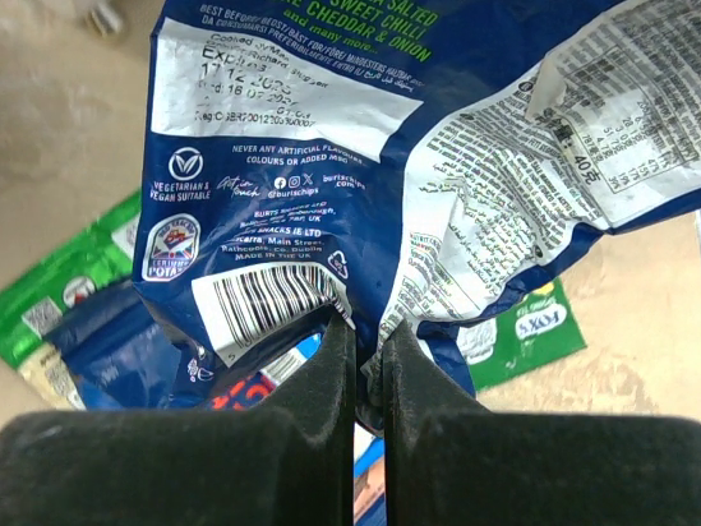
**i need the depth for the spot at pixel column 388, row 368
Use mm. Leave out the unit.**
100

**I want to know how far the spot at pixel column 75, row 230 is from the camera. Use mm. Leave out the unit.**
333

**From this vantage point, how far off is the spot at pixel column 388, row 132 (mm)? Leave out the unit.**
125

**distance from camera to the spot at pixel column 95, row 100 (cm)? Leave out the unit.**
34.9

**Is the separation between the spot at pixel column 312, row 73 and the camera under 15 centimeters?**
Yep

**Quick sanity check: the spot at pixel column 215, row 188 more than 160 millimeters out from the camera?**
Nope

